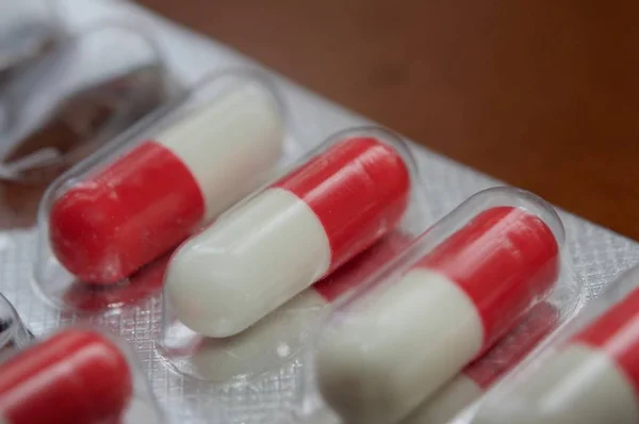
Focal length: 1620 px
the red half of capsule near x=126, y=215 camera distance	11 cm
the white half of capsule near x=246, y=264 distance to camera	10 cm
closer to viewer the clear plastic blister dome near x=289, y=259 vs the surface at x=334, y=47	the clear plastic blister dome near x=289, y=259
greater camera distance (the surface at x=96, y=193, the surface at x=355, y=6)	the surface at x=355, y=6
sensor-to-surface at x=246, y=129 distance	11 cm
